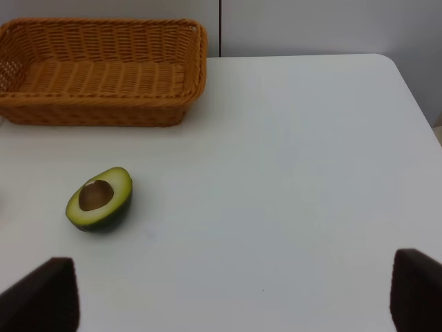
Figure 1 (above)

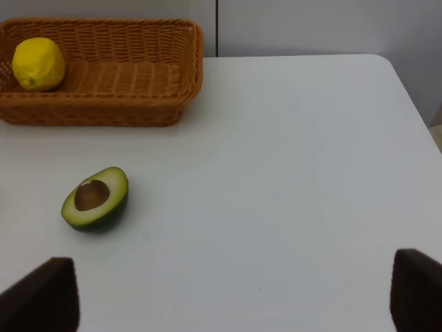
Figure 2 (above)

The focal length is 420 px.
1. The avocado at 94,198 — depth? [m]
0.428
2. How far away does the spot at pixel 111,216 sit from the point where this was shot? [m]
0.430
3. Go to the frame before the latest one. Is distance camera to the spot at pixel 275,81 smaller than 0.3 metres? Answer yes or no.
no
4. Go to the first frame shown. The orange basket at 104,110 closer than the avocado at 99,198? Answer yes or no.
no
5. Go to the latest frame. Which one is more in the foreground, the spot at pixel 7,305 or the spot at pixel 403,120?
spot at pixel 7,305
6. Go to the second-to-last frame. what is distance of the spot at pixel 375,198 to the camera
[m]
0.493
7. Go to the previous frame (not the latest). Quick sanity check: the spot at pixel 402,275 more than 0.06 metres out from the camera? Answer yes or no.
yes
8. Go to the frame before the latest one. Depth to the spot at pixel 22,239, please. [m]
0.442
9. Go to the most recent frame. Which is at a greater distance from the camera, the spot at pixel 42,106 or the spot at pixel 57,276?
spot at pixel 42,106
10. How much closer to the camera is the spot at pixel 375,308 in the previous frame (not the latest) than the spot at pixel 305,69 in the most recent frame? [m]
0.269
